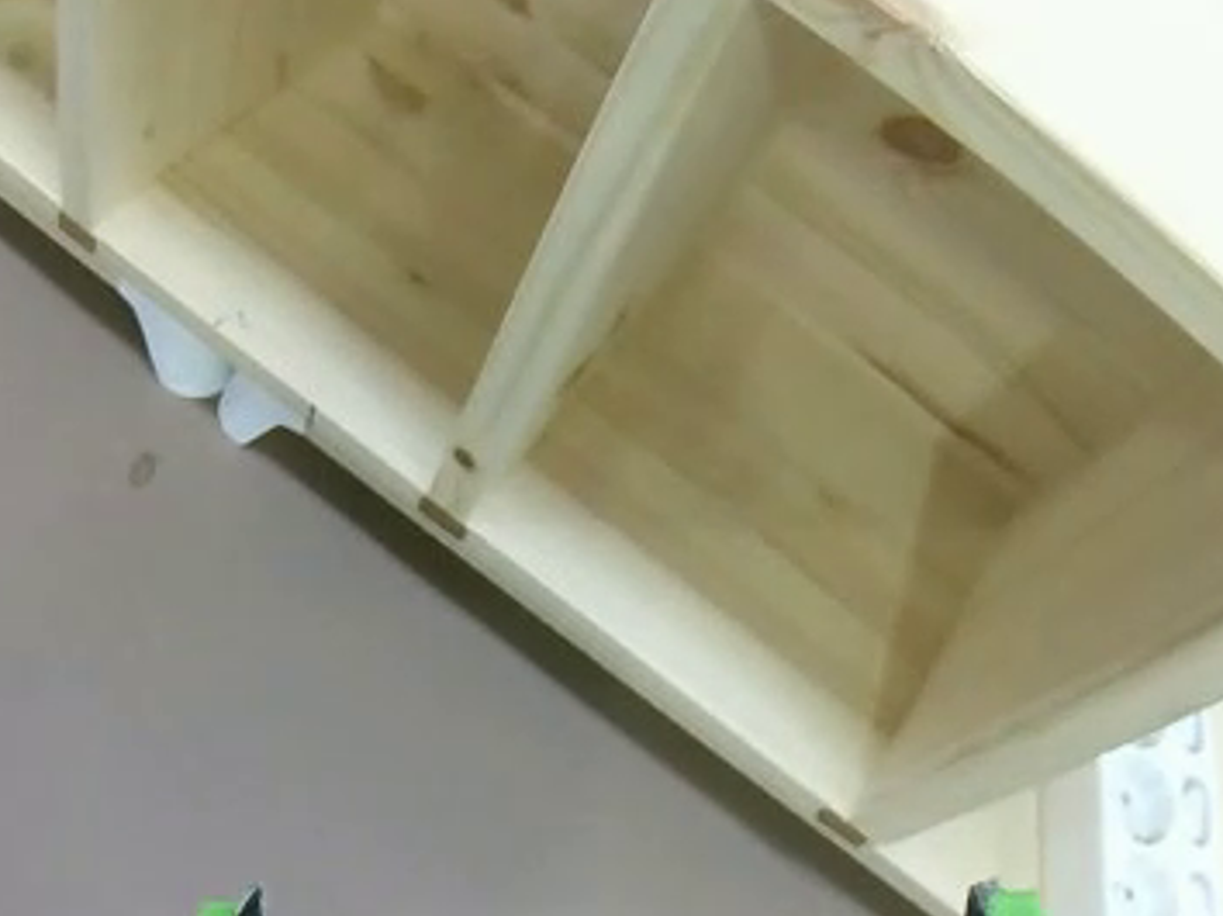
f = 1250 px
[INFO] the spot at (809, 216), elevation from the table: 12.6 centimetres.
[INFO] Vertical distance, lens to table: 46.9 centimetres.
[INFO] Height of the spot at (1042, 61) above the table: 34.1 centimetres.
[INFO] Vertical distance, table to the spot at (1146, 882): 8.6 centimetres.
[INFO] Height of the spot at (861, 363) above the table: 7.9 centimetres.
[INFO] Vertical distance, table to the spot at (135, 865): 0.0 centimetres.
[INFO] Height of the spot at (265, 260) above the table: 7.0 centimetres.
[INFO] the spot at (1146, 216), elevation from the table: 33.9 centimetres.
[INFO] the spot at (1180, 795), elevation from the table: 8.8 centimetres.
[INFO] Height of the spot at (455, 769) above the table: 0.0 centimetres.
